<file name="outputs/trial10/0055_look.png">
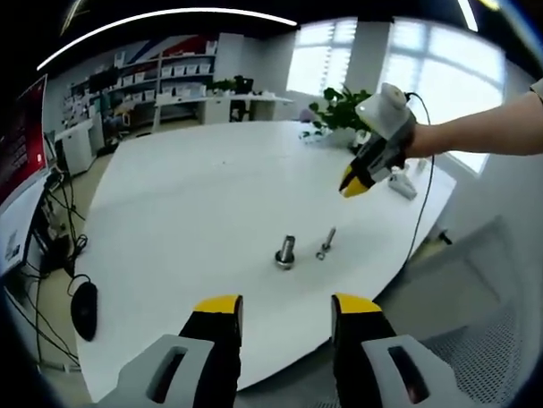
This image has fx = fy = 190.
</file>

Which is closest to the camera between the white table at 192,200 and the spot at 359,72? the white table at 192,200
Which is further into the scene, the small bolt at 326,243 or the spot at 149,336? the small bolt at 326,243
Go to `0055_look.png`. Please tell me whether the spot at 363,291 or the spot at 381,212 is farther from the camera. the spot at 381,212
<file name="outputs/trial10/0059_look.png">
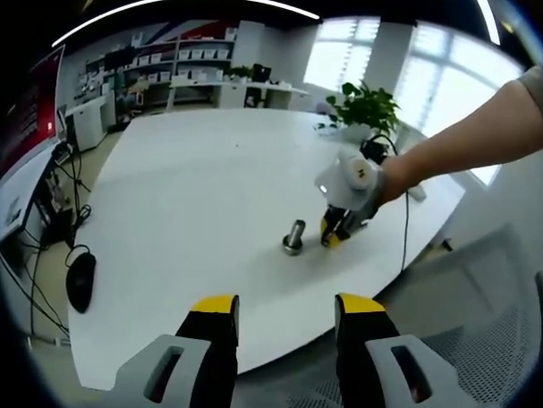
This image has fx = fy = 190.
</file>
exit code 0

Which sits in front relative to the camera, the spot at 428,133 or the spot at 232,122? the spot at 232,122
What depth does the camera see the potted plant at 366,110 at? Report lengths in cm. 79.6 centimeters
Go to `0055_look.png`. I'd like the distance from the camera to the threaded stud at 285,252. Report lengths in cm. 31.0 centimeters
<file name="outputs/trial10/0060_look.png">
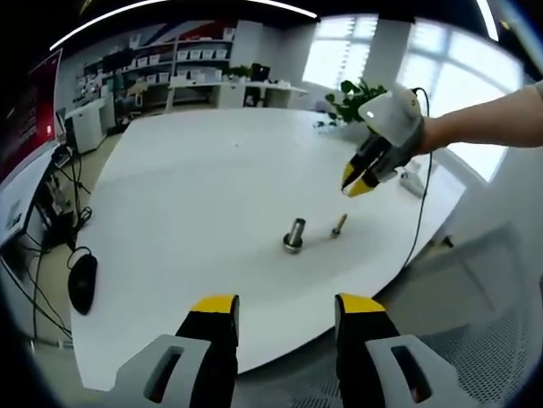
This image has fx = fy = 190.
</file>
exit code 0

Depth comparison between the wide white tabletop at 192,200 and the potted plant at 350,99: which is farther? the potted plant
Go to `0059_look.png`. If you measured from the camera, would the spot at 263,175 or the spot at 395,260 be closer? the spot at 395,260
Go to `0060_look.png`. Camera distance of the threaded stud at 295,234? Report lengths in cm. 30.4 centimeters
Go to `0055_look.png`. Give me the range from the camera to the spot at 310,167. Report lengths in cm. 68.3 centimeters
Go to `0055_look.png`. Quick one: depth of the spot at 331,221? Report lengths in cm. 44.6 centimeters
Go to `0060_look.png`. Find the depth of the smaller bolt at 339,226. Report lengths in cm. 37.3 centimeters
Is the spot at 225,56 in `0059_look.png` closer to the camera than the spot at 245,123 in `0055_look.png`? no
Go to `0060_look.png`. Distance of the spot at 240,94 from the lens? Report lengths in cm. 269.7 centimeters
